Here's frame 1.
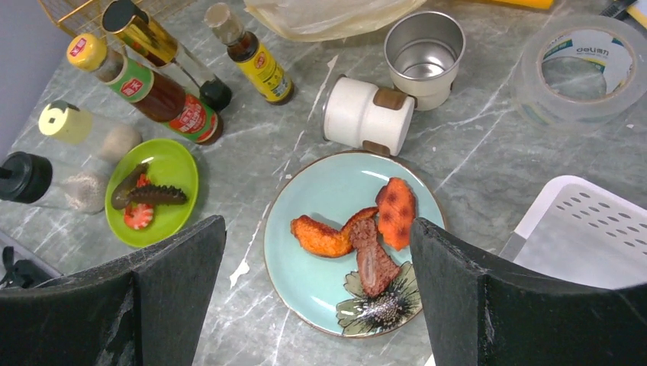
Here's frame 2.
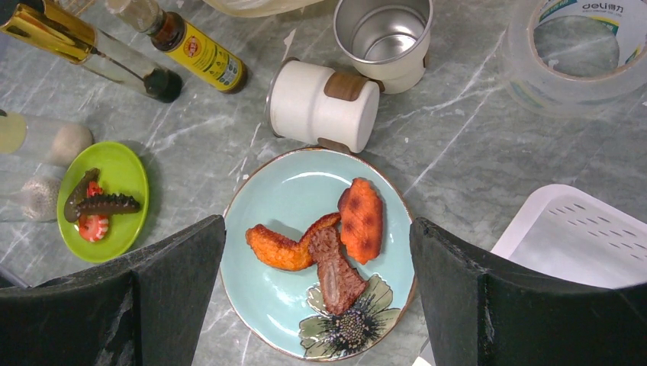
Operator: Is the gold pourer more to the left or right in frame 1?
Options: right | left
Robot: left
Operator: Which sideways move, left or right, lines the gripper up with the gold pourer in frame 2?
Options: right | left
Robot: left
